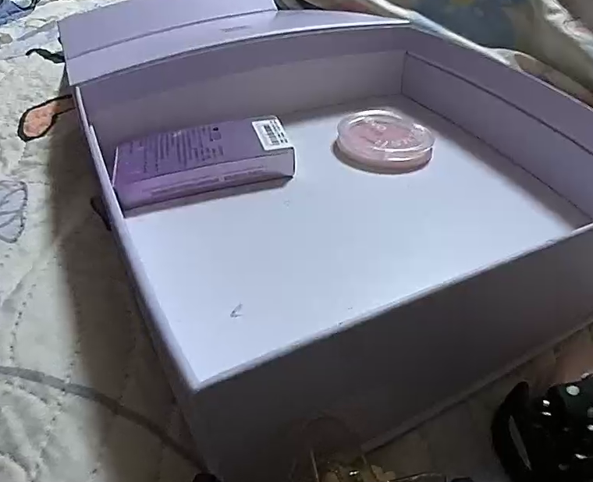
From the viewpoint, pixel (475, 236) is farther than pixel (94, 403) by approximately 0.08 metres.
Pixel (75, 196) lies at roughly 0.23 metres from the camera.
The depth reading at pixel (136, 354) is 0.15 metres.
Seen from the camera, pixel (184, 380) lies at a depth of 0.09 metres.
